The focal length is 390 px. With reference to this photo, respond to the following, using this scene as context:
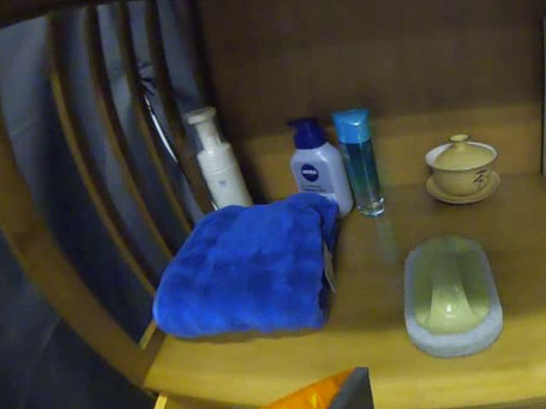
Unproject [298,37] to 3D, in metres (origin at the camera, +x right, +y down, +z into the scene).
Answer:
(0.010, -0.224, 0.437)

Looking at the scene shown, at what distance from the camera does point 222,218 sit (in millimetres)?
423

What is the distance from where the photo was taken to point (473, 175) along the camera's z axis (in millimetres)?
370

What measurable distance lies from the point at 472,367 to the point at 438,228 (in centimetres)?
19.5

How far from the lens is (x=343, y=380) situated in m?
0.132

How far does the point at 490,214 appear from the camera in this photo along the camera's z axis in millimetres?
372

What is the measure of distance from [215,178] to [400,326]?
0.935ft

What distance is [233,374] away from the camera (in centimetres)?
29.8

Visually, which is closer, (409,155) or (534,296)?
(534,296)

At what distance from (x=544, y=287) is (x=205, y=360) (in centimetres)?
30.1

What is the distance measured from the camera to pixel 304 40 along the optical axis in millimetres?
436

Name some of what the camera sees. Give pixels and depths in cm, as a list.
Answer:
- white pump bottle (216, 156): 45.6 cm
- folded blue towel (249, 270): 32.6 cm
- pale green soap dish (455, 296): 23.0 cm
- saucer (463, 200): 39.0 cm
- slim blue-green bottle (360, 162): 41.3 cm

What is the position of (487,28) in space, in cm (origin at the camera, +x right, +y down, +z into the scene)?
(21.4, -23.5, 35.2)

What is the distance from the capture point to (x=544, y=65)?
34.5 centimetres

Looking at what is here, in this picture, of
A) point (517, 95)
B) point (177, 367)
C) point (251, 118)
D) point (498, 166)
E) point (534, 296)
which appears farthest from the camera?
point (251, 118)

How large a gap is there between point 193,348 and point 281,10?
41.7 centimetres

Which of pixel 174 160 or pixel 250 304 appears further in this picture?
pixel 174 160

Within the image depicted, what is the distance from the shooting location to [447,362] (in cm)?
23.3
